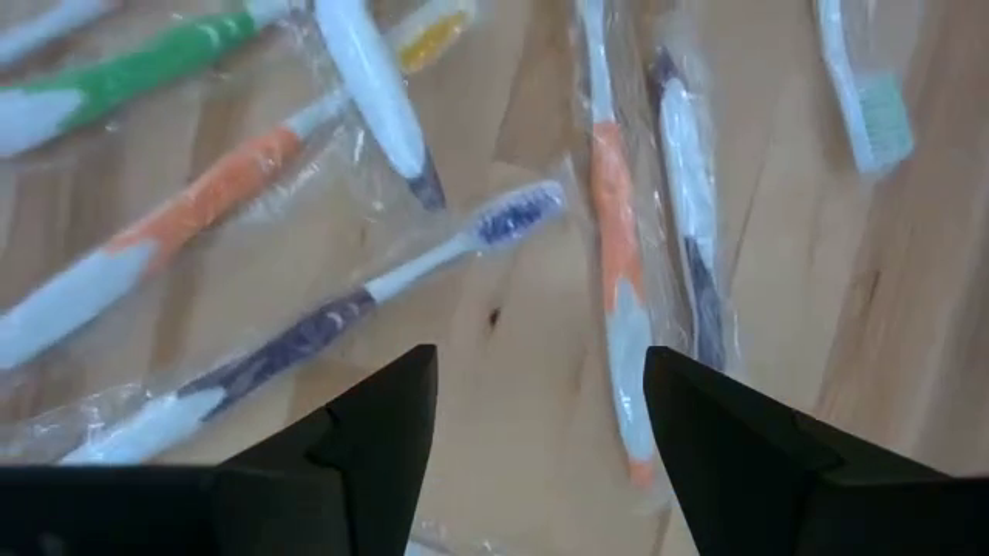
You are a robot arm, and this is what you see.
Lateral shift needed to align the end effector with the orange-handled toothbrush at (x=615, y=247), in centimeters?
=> right by 2.9 centimeters
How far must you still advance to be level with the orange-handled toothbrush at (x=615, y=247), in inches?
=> 2.5 inches
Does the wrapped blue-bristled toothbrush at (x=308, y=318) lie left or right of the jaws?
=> left
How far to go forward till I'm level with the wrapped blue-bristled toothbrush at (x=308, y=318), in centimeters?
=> 4.4 centimeters
